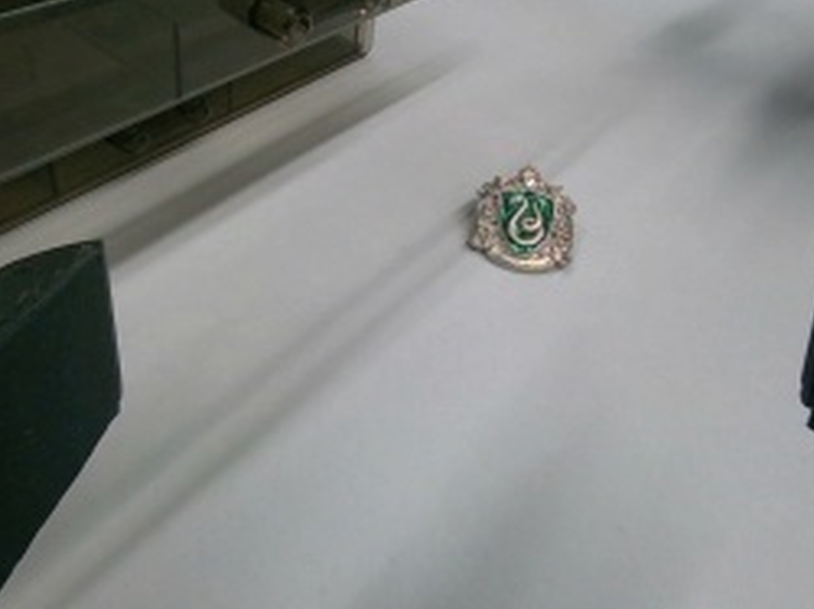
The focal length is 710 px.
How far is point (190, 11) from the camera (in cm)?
14.1
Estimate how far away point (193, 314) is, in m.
0.200
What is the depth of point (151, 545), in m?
0.153
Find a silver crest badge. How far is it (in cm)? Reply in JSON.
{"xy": [525, 210], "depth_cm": 23.7}
